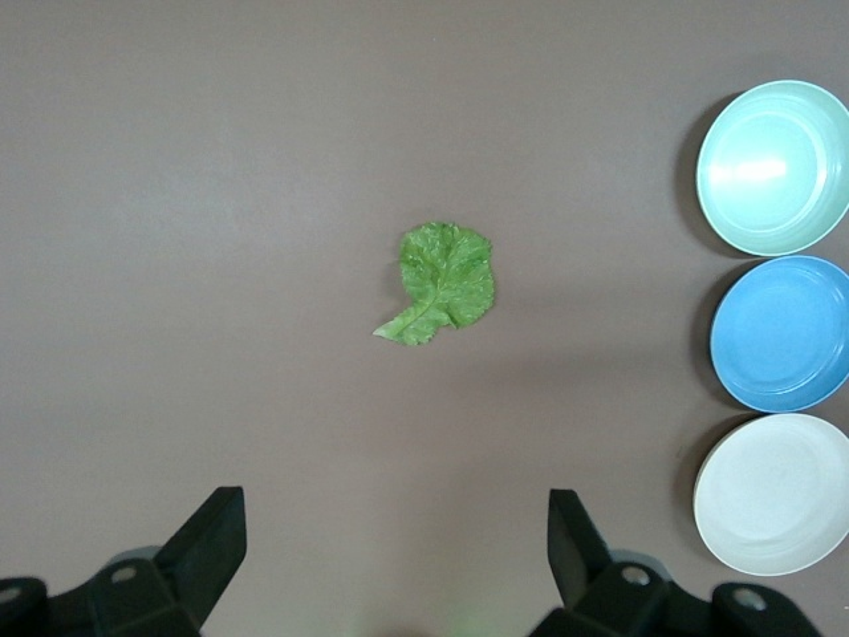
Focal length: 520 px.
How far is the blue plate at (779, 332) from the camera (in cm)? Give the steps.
True span ~ 19.6 cm
Edges: (779, 258), (779, 412)
Span in the image = 412 - 258 = 154 px
Distance = focal length * true span / span in the image = 520 * 19.6 / 154 = 66.2 cm
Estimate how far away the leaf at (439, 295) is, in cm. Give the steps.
True span ~ 13.9 cm
Edges: (426, 341), (460, 229)
Span in the image = sqrt((460 - 426)**2 + (341 - 229)**2) = 117 px
Distance = focal length * true span / span in the image = 520 * 13.9 / 117 = 61.8 cm
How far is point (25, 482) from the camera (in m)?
0.635
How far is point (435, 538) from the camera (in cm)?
67.5
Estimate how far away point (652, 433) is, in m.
0.667
